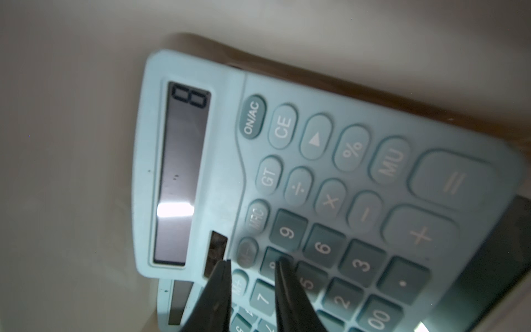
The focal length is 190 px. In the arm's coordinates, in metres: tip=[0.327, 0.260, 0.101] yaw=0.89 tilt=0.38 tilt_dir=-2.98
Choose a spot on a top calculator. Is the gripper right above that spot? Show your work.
Top calculator: at (330, 173)
Spot straight below the gripper: (258, 269)
Offset right in the image ≈ 0.032 m
Offset up in the image ≈ 0.050 m
Image right, in the arm's axes = (cos(yaw), sin(yaw)) = (cos(0.89), sin(0.89)) = (0.629, 0.777)
Image up, in the arm's axes = (-sin(yaw), cos(yaw)) = (-0.777, 0.629)
Move = offset right * image right + offset up * image up = 0.032 * (0.629, 0.777) + 0.050 * (-0.777, 0.629) = (-0.019, 0.056) m
Goal = tip + move = (0.327, 0.260) + (-0.019, 0.056) = (0.308, 0.316) m
Distance to move = sqrt((-0.019)^2 + 0.056^2) = 0.059 m
Lined up (within 0.02 m)? 0.059 >= 0.02, so no
